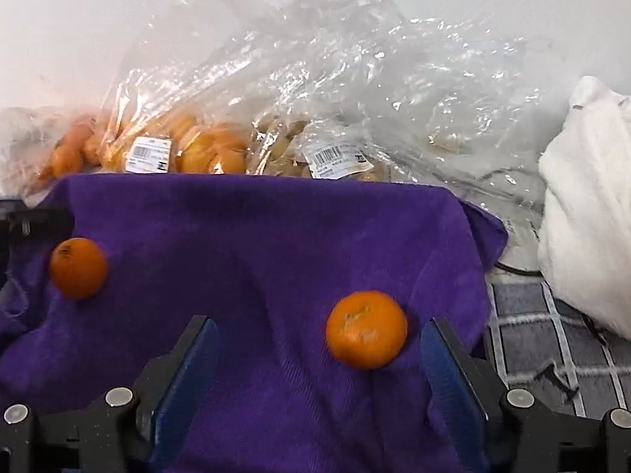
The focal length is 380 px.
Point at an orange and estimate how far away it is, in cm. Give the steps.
Location: (367, 324)
Endpoints: (326, 330), (407, 330)
Apparent span = 407 - 326 = 81 px
Actual span ≈ 4.1 cm
Depth = focal length * actual span / apparent span = 380 * 4.1 / 81 = 19.2 cm
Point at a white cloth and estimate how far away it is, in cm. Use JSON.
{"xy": [612, 249], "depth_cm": 17.6}
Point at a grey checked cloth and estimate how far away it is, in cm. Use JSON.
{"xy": [557, 332], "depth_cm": 19.2}
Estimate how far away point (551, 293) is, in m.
0.216
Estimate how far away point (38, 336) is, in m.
0.196
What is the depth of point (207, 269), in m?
0.245
